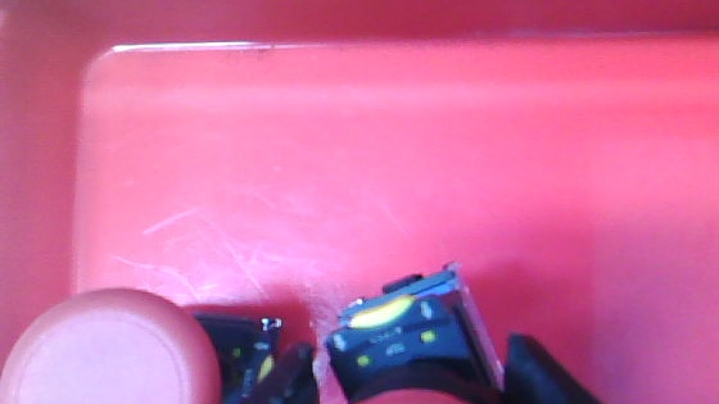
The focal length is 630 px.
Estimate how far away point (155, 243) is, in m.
0.194
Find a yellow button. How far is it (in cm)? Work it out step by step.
Position in the image: (369, 318)
Edge pixels: (351, 326), (412, 302)
Apparent size = √((412 - 351)² + (326 - 302)²) = 66 px
True size ≈ 1.2 cm
Depth = focal length × true size / apparent size = 630 × 1.2 / 66 = 11.5 cm
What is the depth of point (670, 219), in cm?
19.8
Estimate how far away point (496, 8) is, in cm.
19.0
